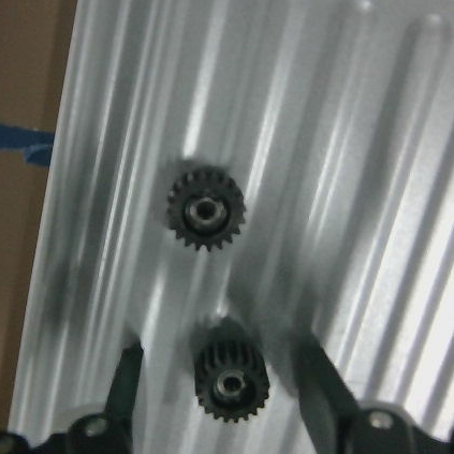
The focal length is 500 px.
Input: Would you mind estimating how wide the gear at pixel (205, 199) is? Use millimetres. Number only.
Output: 20
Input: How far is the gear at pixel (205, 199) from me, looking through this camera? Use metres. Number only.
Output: 0.134
